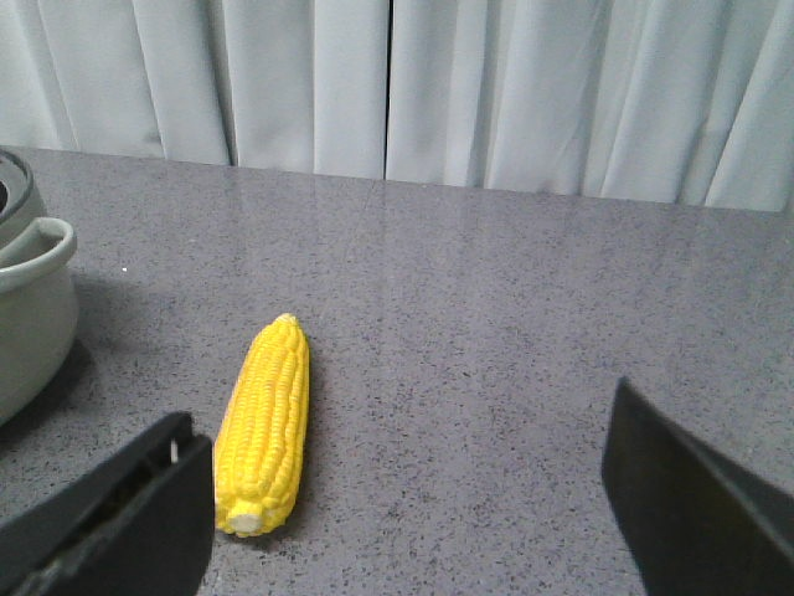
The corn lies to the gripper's left.
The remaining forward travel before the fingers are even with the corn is 19.0 cm.
